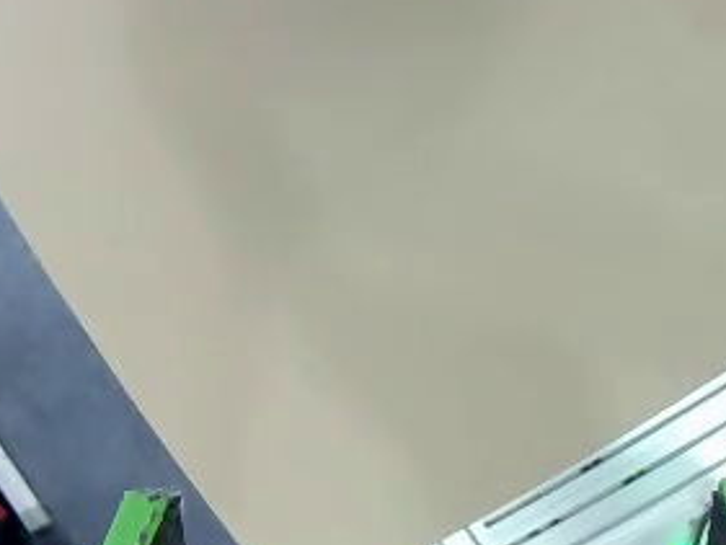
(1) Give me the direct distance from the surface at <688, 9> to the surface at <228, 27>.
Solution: The distance is about 12.6 inches.
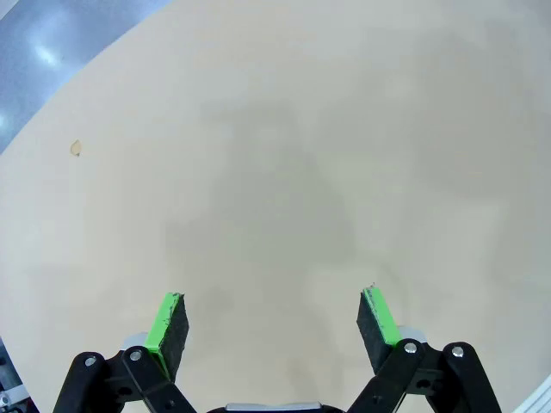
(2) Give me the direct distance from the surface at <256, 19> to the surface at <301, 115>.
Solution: The distance is about 5.0 inches.
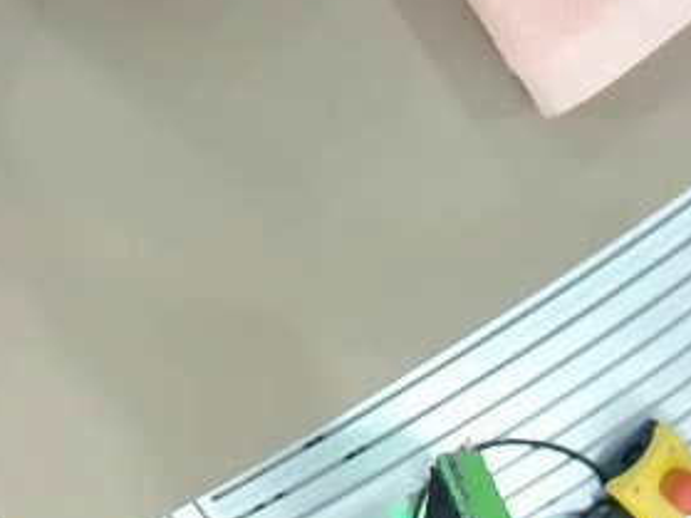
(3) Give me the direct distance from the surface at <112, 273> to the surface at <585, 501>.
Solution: The distance is about 20.3 inches.
